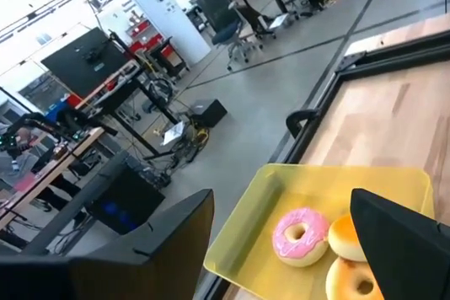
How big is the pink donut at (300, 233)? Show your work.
Real span ≈ 7.8 cm
Opposite edges: (288, 264), (314, 211)
Span in pixels = √((314 − 288)² + (264 − 211)²) = 59 px
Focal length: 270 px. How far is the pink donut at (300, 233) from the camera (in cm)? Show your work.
Distance = focal length × real span / span in pixels = 270 × 7.8 / 59 = 35.7 cm
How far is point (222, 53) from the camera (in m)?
5.915
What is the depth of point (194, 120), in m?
3.601
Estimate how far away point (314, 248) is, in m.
0.340
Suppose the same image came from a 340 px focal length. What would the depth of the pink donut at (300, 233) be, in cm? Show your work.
Distance = focal length × real span / span in pixels = 340 × 7.8 / 59 = 44.9 cm
